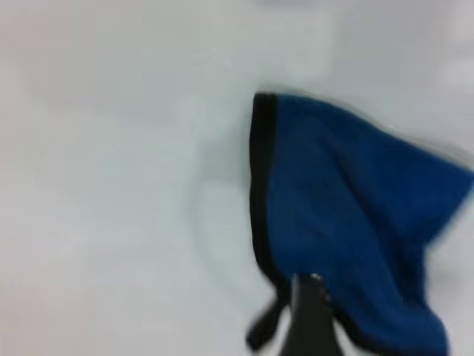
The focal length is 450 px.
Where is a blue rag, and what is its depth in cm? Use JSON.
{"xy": [351, 202], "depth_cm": 22.1}
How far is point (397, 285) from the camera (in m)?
0.239
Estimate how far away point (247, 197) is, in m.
0.228
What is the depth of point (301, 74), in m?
0.200
